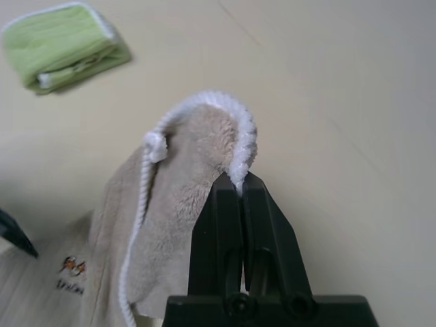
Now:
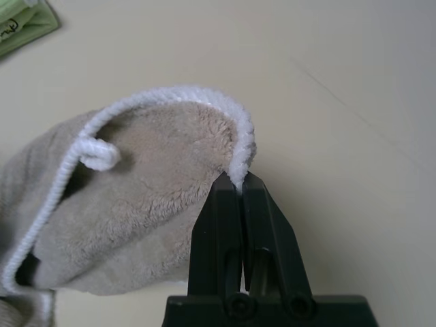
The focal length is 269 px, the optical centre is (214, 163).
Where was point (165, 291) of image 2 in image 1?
hidden
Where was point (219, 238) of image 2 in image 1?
on the gripper
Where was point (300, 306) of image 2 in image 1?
on the gripper
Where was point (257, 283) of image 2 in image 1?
on the gripper
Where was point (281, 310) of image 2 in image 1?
on the gripper
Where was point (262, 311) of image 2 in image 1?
on the gripper
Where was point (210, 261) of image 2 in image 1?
on the gripper
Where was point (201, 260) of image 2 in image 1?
on the gripper
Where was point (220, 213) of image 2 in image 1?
on the gripper
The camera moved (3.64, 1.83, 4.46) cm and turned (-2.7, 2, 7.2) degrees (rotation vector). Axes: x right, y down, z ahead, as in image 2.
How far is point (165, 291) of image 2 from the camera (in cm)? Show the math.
Match in image 1: hidden, so can't triangulate
Depth: about 25.1 cm
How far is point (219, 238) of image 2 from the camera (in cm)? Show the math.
Match in image 1: it moves with the camera, so can't triangulate
Depth: about 8.4 cm
